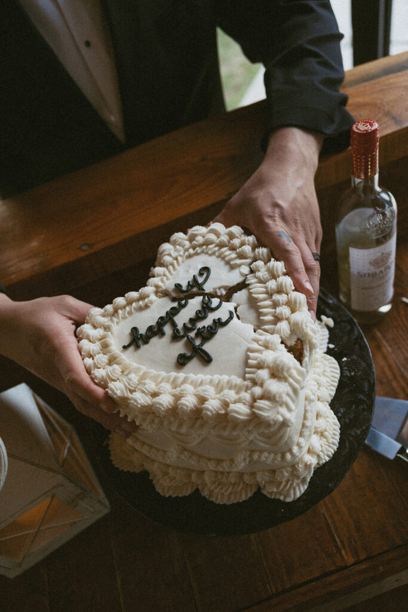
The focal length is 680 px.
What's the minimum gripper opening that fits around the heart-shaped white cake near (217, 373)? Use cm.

~22.7 cm

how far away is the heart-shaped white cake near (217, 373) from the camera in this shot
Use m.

~0.602 m

